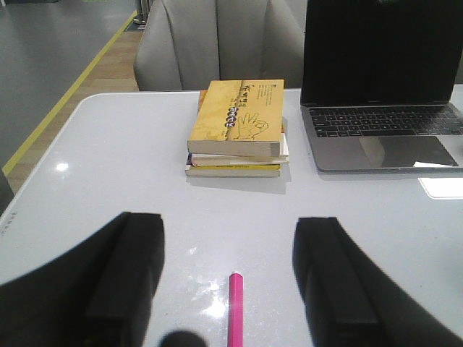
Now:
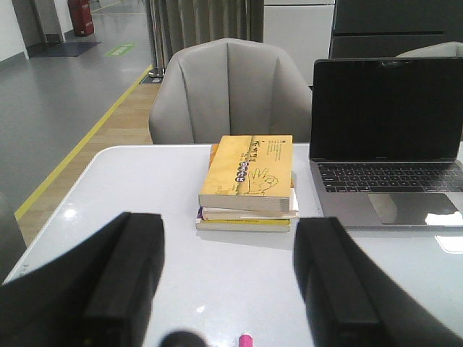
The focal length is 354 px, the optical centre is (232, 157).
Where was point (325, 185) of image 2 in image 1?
[316, 130]
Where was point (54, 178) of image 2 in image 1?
[41, 131]
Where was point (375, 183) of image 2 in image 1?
[367, 127]
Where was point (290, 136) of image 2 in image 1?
[281, 81]
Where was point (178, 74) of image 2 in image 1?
[163, 16]
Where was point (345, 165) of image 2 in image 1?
[337, 109]
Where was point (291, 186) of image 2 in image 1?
[282, 131]
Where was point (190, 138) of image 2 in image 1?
[178, 84]
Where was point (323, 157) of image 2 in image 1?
[315, 102]
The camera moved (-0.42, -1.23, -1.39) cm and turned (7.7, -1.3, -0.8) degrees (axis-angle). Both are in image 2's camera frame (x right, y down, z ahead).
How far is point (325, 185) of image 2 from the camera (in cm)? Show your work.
In image 1: (316, 130)
Lens distortion: small
With the camera's turn undone = (316, 130) rotated by (-7.7, 1.3, 0.8) degrees = (324, 179)
Parallax in y = 179 − 185 = -6 px, too small to triangulate
Estimated depth ≈ 66.7 cm
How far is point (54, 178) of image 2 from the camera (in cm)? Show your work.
In image 1: (41, 131)
Lens distortion: small
With the camera's turn undone = (41, 131) rotated by (-7.7, 1.3, 0.8) degrees = (52, 176)
Parallax in x = 52 − 54 = -2 px, too small to triangulate
Estimated depth ≈ 217.9 cm
